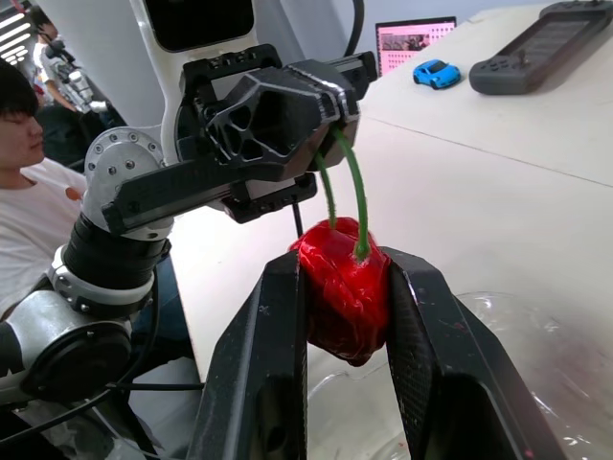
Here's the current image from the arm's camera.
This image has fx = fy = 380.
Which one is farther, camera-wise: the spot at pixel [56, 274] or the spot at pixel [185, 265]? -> the spot at pixel [185, 265]
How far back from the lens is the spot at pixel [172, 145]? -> 15.5 cm
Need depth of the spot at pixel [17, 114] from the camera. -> 85.6 cm
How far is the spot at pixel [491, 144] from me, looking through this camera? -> 41.9 cm
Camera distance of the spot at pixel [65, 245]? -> 26.1 cm
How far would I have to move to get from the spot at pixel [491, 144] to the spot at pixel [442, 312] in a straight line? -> 41.4 cm
